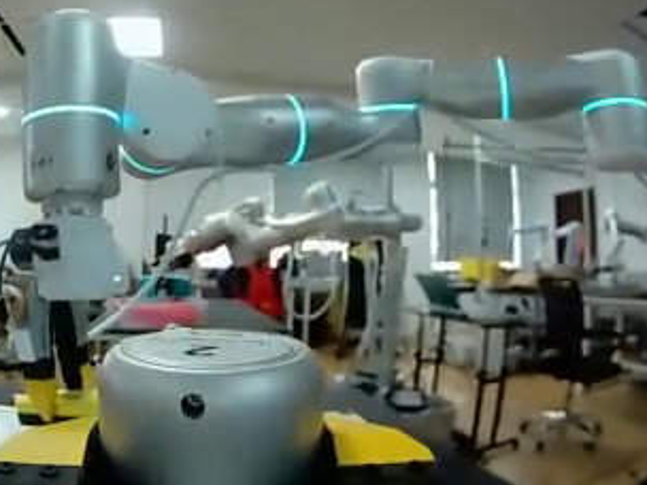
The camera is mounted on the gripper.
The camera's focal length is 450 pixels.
### Compared with pixel [560, 424], is pixel [458, 381] closer to the camera?
No

### What distance separates pixel [356, 30] from the camera in m?
3.12

### How far is it from pixel [560, 424] over to pixel [458, 381] in m?
1.12

### how far away is pixel [1, 188] from the camera in this shot
(Unit: m)
3.86

### Where along the depth axis is pixel [405, 103], counting from the camera in m?
0.69

### Depth reading at pixel [152, 79] in m?
0.42

